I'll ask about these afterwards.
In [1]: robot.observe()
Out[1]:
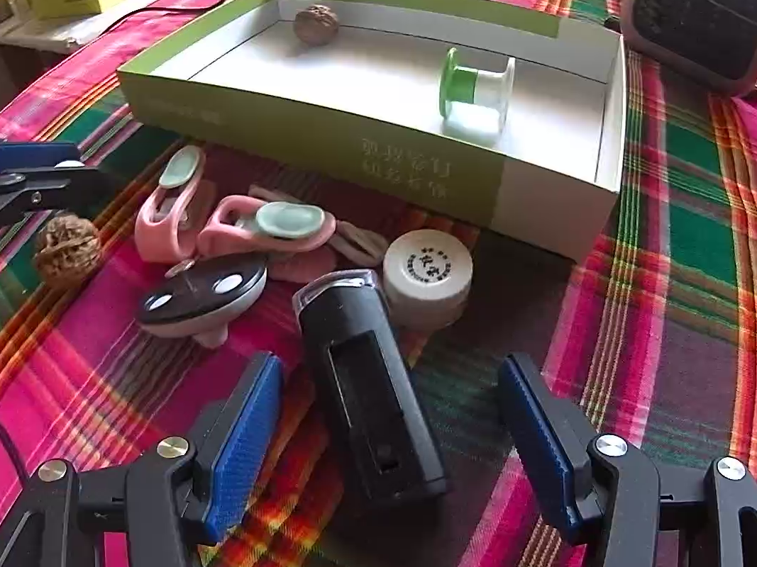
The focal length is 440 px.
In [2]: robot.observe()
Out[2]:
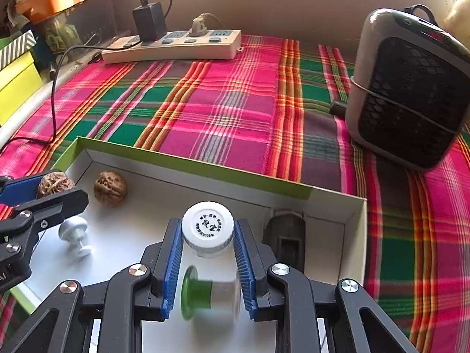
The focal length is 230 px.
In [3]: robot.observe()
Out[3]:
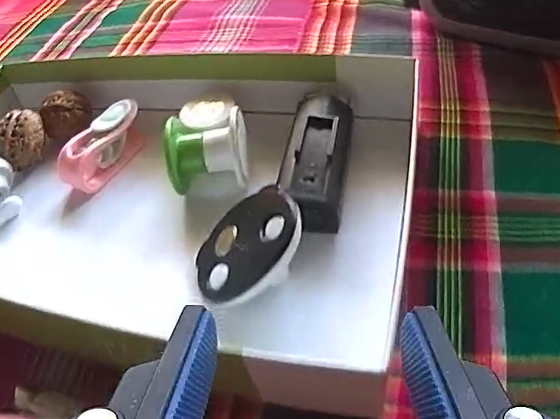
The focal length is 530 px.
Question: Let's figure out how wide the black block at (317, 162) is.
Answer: 2.5 centimetres

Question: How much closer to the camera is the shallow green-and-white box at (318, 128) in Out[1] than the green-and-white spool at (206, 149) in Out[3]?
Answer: 5.6 centimetres

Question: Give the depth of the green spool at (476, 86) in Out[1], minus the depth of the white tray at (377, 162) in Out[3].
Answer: -4.9 centimetres

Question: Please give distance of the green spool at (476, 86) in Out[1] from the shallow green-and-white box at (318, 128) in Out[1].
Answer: 7.2 centimetres

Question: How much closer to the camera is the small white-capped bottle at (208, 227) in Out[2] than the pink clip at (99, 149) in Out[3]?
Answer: 11.2 centimetres

